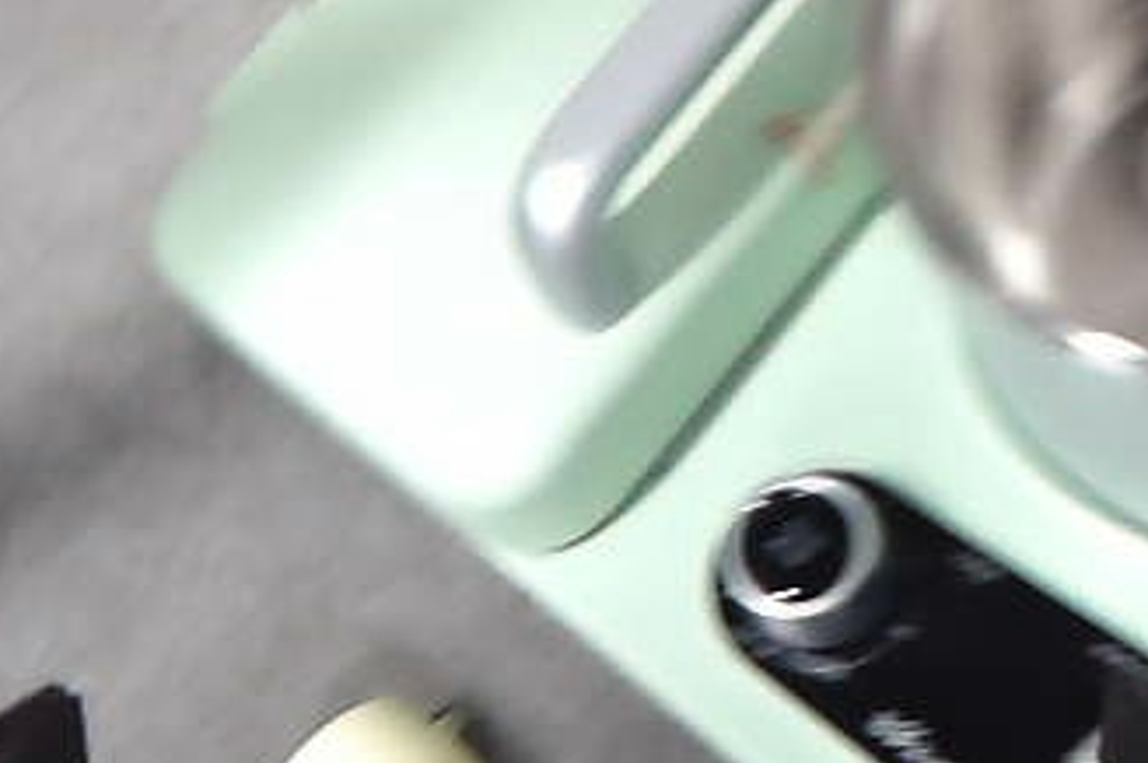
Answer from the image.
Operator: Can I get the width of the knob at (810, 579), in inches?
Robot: 1.4in
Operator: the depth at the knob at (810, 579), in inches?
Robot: 12.7in
